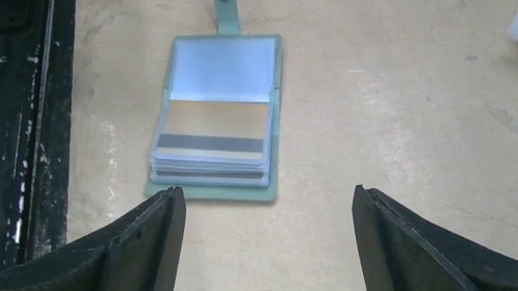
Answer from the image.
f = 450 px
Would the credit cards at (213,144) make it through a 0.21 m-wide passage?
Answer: Yes.
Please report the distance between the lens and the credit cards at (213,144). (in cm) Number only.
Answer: 36.4
